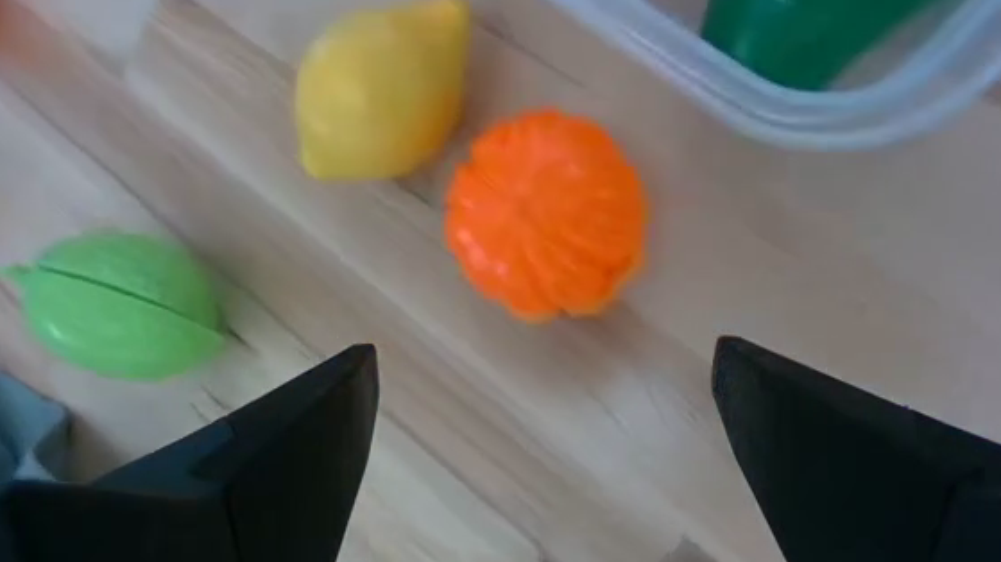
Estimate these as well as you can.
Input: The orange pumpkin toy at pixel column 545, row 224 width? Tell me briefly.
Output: The orange pumpkin toy at pixel column 545, row 224 has a width of 0.047 metres.
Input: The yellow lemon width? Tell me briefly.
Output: The yellow lemon has a width of 0.045 metres.
